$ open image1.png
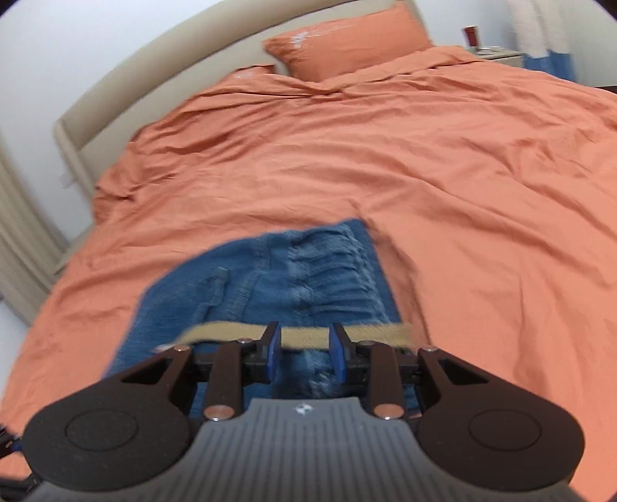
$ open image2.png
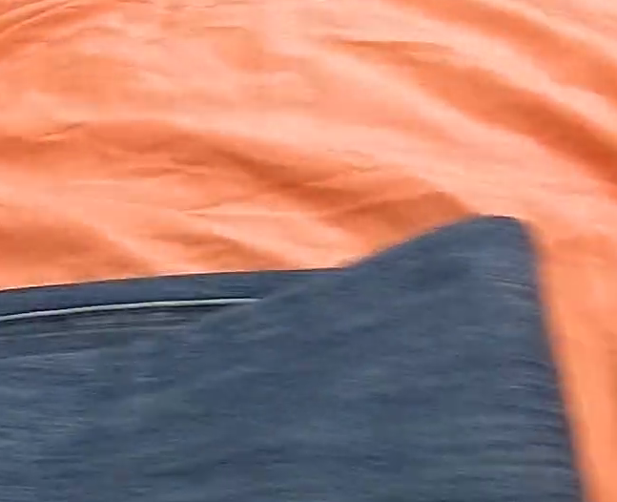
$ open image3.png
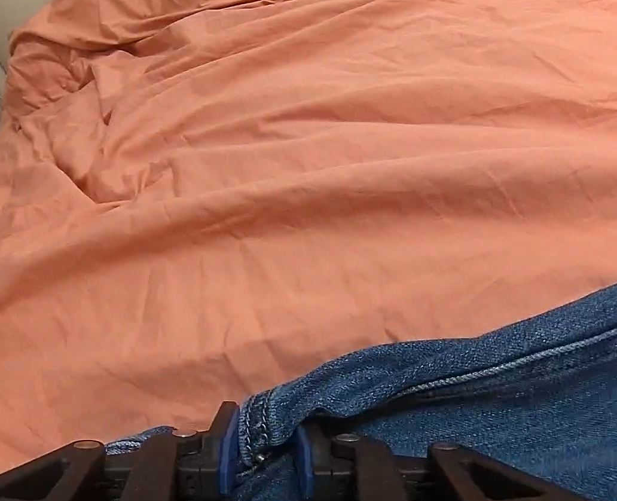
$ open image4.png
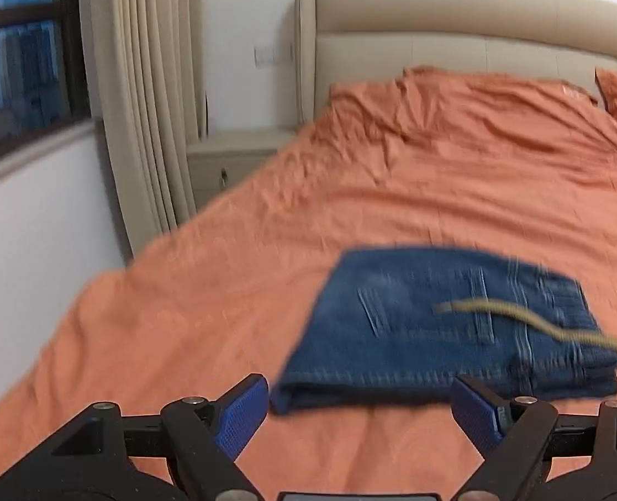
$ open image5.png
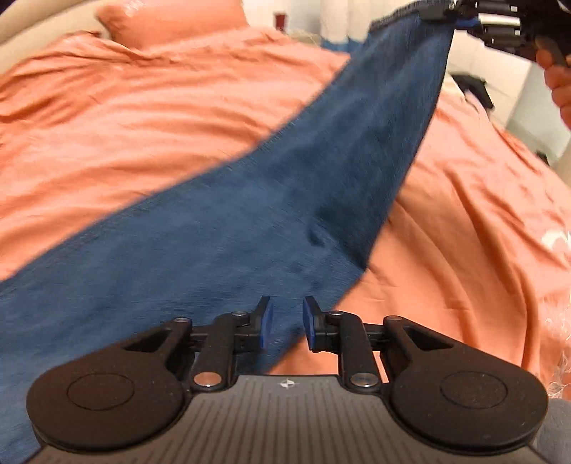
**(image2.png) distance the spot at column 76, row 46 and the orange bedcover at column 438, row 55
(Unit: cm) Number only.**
33.7

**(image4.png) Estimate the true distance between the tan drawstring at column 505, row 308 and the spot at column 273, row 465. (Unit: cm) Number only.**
26.9

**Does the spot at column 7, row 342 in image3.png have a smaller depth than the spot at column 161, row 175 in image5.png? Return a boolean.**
true

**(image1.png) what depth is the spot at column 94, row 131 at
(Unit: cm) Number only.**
107.1

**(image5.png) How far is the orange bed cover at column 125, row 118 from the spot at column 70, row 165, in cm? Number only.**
15.2

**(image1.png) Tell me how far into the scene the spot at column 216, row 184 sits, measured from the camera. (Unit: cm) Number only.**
63.8

